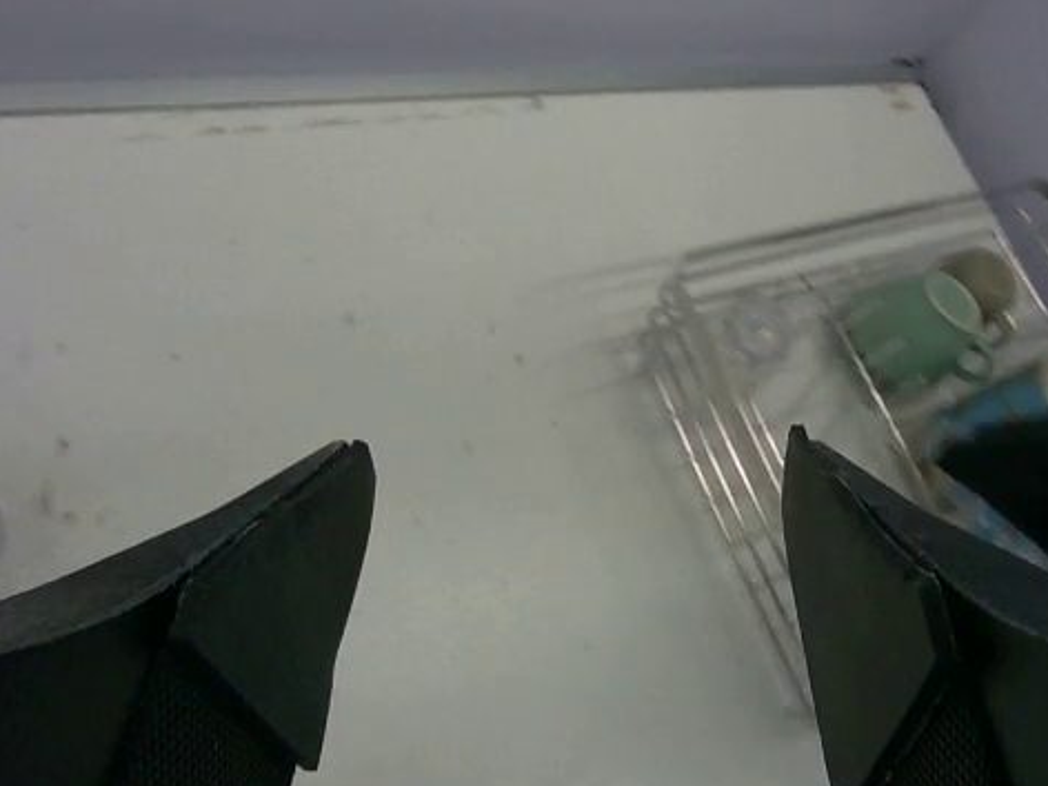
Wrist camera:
Hey, how wide's the pale green cup, in inches?
About 3.5 in
What's the range from the camera to the pale green cup, in inches?
About 24.3 in
